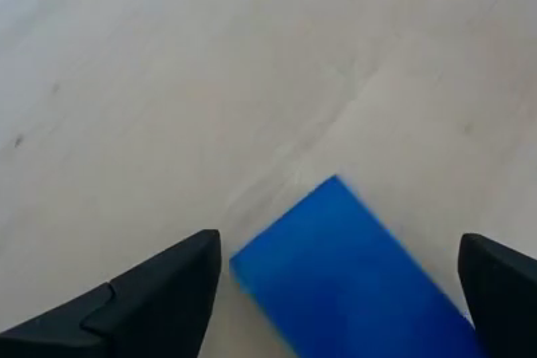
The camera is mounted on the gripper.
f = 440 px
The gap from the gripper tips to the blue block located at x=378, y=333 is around 22 millimeters.
